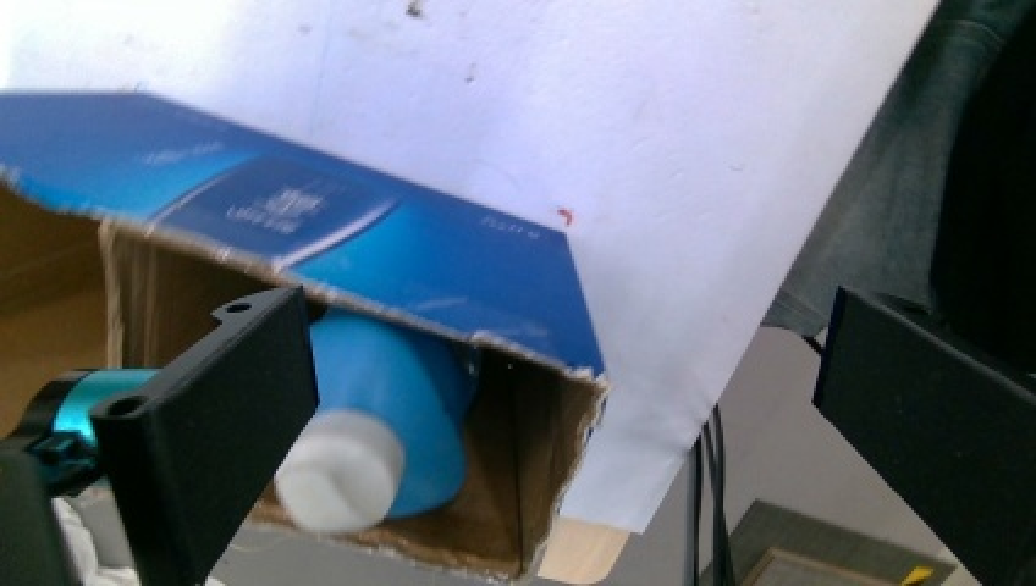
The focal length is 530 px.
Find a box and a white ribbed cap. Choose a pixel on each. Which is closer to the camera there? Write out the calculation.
Box: pixel (235, 213), depth: about 17.8 cm
White ribbed cap: pixel (340, 472), depth: about 14.1 cm
Depths: 14.1 < 17.8
Answer: white ribbed cap
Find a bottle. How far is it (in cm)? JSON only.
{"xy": [372, 467], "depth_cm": 14.1}
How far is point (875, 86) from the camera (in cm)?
29.0
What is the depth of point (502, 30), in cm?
27.6
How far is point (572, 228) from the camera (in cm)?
31.7
